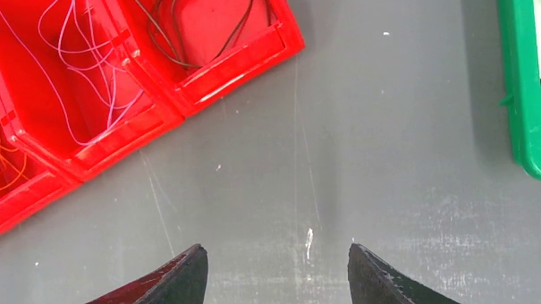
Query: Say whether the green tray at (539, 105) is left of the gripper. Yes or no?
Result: No
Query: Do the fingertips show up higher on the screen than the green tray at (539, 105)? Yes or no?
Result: No
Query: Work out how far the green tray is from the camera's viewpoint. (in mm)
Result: About 216 millimeters
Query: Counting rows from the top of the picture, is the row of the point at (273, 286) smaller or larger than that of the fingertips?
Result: Larger
